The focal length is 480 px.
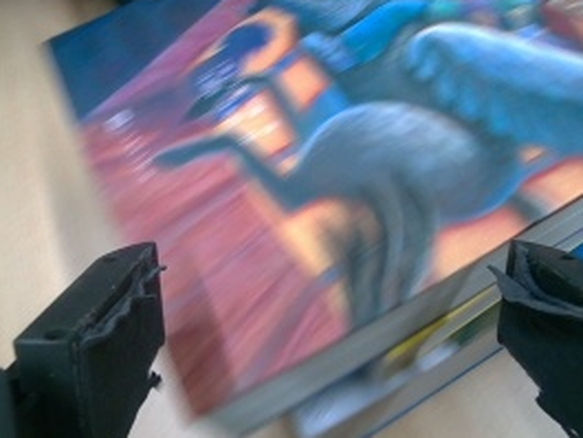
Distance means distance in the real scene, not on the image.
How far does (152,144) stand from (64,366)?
0.289 feet

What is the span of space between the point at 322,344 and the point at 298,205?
36 mm

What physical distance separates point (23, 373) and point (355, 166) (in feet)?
0.284

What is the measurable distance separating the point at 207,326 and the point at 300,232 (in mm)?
30

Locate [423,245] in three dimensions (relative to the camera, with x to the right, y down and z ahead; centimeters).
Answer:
(2.9, 0.6, 10.6)

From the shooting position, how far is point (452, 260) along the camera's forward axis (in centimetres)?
10.3

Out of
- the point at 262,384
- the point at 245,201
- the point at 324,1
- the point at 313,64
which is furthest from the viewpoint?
the point at 324,1

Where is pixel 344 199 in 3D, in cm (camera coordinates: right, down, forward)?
(1.3, -0.5, 11.7)

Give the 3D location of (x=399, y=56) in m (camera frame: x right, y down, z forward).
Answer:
(0.033, -0.049, 0.147)

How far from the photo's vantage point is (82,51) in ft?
0.564

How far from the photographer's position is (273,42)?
6.27 inches

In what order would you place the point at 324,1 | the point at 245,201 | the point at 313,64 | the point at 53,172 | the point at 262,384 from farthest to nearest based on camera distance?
the point at 53,172 → the point at 324,1 → the point at 313,64 → the point at 245,201 → the point at 262,384

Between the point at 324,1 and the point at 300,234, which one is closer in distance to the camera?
the point at 300,234

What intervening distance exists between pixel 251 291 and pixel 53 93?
215 mm

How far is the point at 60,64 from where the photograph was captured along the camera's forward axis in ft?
0.554

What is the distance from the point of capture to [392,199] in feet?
0.377

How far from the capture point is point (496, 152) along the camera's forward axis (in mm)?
119

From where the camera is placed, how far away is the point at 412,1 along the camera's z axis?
0.163 meters

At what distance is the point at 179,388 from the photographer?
0.095 metres

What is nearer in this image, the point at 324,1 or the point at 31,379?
the point at 31,379

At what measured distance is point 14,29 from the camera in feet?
0.992

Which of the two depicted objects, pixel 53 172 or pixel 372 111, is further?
pixel 53 172

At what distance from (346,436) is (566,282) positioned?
0.298ft
